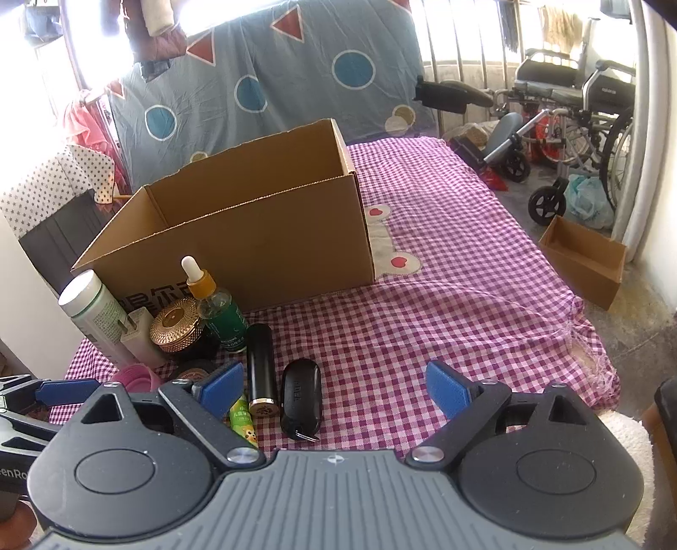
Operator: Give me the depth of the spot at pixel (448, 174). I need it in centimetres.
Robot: 40.6
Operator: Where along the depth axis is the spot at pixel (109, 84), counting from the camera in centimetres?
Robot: 112.2
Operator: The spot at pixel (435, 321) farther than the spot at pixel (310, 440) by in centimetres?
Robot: 5.7
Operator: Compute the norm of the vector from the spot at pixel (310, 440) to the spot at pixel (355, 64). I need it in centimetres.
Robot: 155.5
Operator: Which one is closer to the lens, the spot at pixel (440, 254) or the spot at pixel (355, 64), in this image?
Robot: spot at pixel (440, 254)
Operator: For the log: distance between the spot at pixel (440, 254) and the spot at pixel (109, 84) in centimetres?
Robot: 192.6
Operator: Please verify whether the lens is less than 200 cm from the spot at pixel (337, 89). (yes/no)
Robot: Yes
